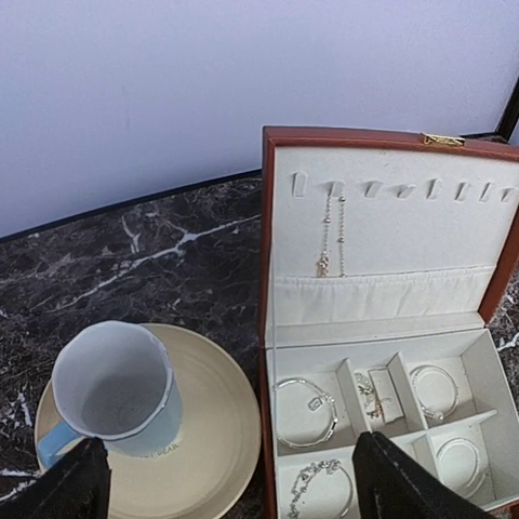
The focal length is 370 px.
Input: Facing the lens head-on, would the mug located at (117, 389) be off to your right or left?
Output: right
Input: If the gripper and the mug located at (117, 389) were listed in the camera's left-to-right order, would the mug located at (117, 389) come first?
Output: yes
